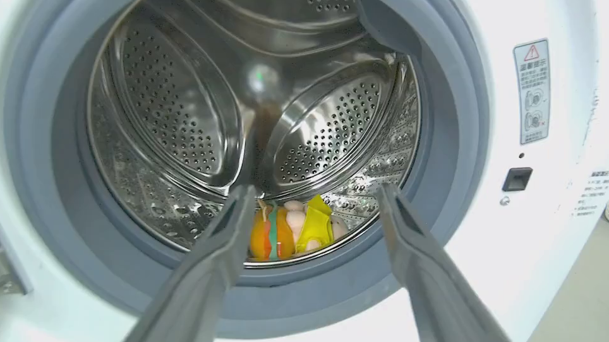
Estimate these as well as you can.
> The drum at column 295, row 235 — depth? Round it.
19 in
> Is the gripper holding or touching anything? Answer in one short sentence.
No, the gripper's jaws are open and don't appear to be holding anything.
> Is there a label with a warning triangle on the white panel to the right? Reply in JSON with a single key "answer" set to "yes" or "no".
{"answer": "yes"}
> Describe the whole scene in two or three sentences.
The camera looks into the round opening of a white front-loading washing machine, which has a grey rubber seal and a shiny metal drum with small holes. At the bottom of the drum are some small, colourful items in orange, yellow, green and pale pink. Two blurry grey gripper fingers reach in from the bottom of the picture.
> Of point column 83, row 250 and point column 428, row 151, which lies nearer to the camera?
point column 83, row 250
